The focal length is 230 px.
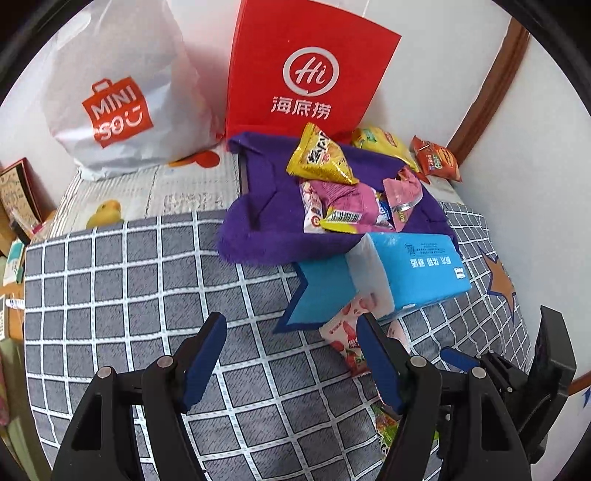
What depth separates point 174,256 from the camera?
21.5 centimetres

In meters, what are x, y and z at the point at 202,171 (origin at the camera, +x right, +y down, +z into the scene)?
(-0.130, -0.125, 0.299)

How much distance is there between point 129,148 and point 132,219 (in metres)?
0.108

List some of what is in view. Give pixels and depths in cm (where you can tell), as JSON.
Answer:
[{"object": "grey checked bedspread", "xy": [129, 296], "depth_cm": 18.3}, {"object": "yellow packet", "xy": [321, 157], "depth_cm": 24.2}, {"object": "red Hi paper bag", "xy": [307, 74], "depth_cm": 25.0}, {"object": "purple cloth", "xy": [259, 229]}, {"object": "red-and-white packet", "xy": [347, 333], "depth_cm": 19.7}, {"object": "white Miniso bag", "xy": [115, 96]}]

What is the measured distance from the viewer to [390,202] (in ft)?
1.004

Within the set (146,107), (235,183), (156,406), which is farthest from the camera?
(235,183)

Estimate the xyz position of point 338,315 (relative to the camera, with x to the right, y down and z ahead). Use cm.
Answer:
(4.4, 5.4, 20.5)

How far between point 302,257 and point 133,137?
0.900ft

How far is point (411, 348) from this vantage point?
0.745ft

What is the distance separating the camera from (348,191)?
0.248 metres

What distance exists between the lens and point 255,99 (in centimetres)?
27.5

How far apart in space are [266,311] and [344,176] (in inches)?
6.57

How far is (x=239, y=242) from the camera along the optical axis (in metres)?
0.216

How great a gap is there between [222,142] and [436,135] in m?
0.621

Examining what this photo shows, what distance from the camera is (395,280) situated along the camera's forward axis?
0.201 m

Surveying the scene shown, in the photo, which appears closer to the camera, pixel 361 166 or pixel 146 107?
pixel 146 107

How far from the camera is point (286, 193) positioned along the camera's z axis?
30.5cm

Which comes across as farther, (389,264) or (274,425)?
(389,264)
